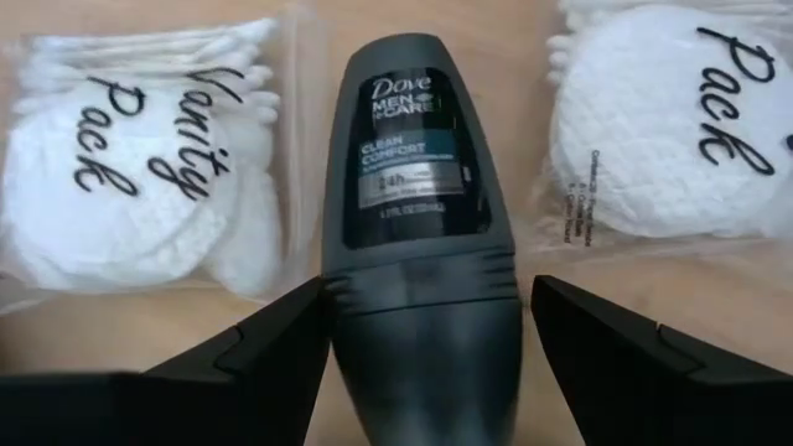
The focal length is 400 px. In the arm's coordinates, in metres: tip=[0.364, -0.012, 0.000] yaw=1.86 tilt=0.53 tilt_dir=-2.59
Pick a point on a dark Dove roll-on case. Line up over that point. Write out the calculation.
Dark Dove roll-on case: at (421, 212)
Going straight down, the gripper lands at: (436, 296)
Offset right in the picture ≈ -0.001 m
Offset up in the picture ≈ 0.018 m
Picture right, in the arm's axes = (cos(yaw), sin(yaw)) = (cos(1.86), sin(1.86)) = (-0.285, 0.958)
Picture up, in the arm's axes = (-sin(yaw), cos(yaw)) = (-0.958, -0.285)
Move = offset right × picture right + offset up × picture up = -0.001 × (-0.285, 0.958) + 0.018 × (-0.958, -0.285) = (-0.017, -0.006) m
Goal = tip + move = (0.364, -0.012) + (-0.017, -0.006) = (0.347, -0.018) m
Length of the move = √((-0.017)² + (-0.006)²) = 0.018 m
Lined up before the move (within 0.02 m)? 0.018 < 0.02, so yes
